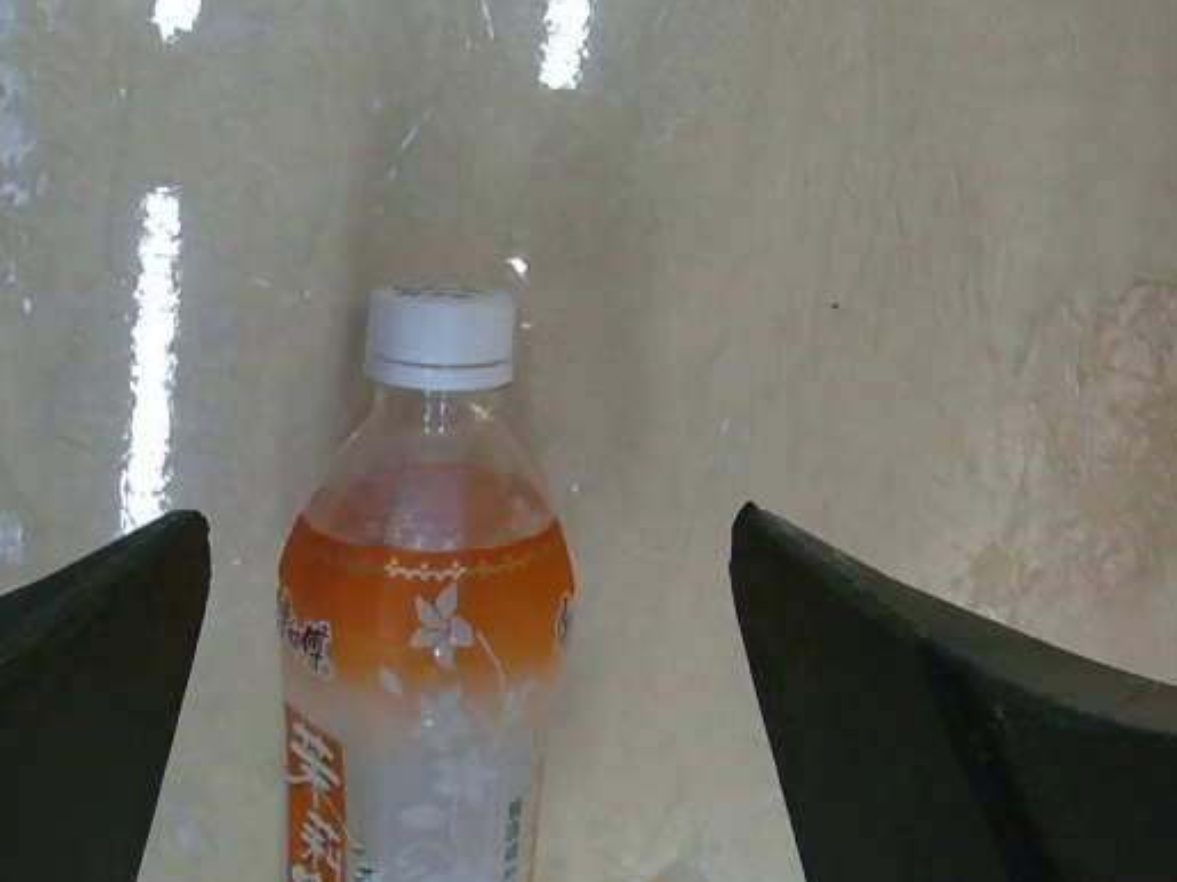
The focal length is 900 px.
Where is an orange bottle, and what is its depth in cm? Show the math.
Position in the image: (423, 720)
Opposite edges: (277, 616), (572, 616)
Size in the image = 572 - 277 = 295 px
Actual size ≈ 6.0 cm
Distance = focal length * actual size / size in the image = 900 * 6.0 / 295 = 18.3 cm
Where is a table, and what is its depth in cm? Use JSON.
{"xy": [867, 195], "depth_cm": 21.7}
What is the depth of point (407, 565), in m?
0.170
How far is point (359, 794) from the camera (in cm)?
18.1
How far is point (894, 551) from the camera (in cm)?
24.3
